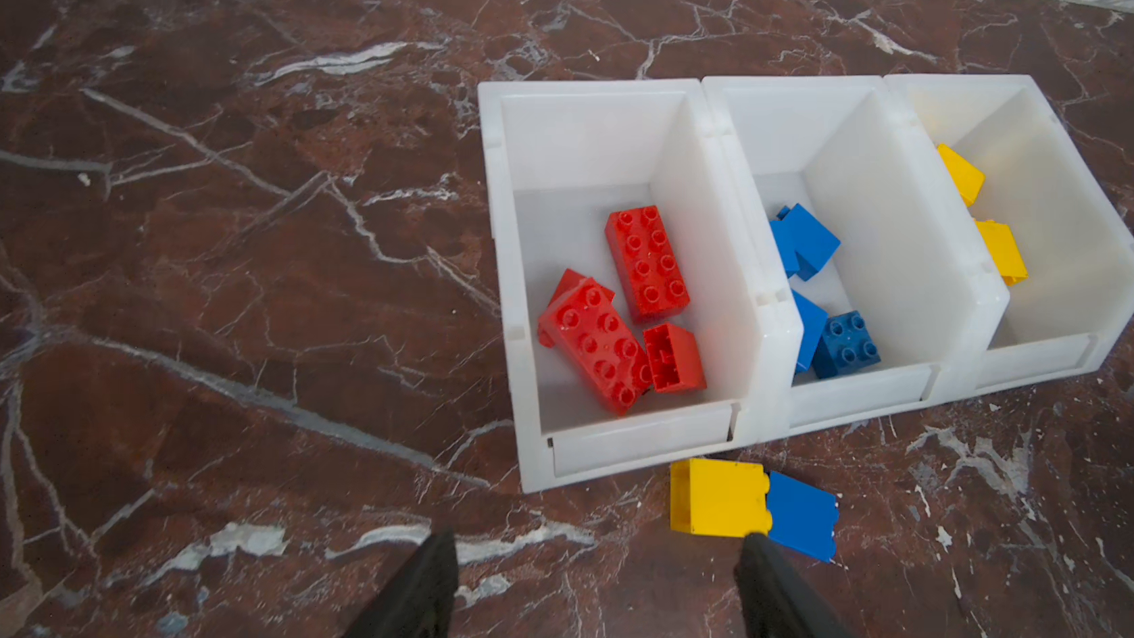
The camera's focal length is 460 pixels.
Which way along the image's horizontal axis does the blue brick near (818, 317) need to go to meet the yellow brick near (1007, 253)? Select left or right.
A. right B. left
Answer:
A
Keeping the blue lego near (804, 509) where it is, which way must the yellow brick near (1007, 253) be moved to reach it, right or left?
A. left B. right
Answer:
A
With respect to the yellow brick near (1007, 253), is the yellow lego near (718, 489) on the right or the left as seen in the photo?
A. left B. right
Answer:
A
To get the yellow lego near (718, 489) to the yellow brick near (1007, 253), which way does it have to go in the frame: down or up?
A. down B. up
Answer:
B
